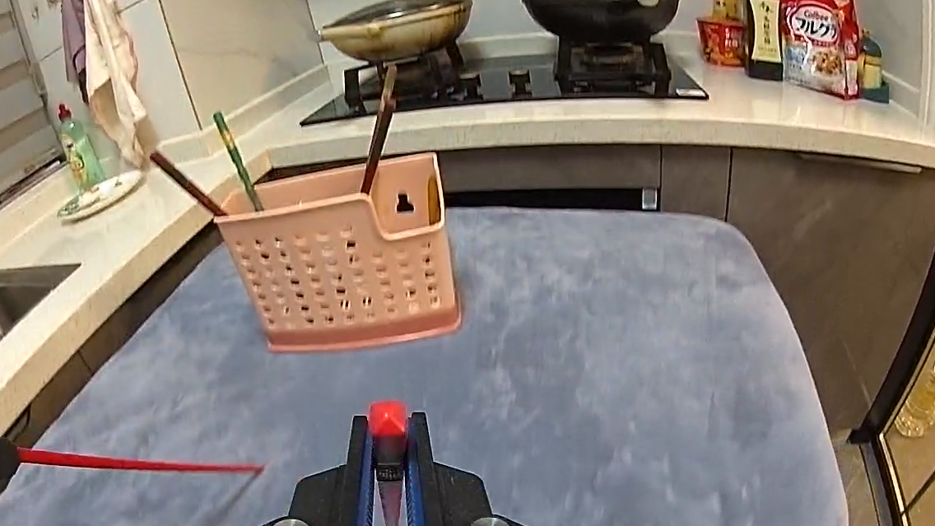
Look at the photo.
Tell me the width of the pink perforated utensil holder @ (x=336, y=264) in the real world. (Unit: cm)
I'd put it at 18.1 cm.
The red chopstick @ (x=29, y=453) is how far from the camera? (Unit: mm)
The red chopstick @ (x=29, y=453) sits about 196 mm away.
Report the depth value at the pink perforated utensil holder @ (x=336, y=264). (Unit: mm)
Somewhere near 420 mm.
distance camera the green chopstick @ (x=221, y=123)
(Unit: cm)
42.8 cm or so.
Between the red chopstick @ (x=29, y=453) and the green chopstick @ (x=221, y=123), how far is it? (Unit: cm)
The distance is about 33.4 cm.
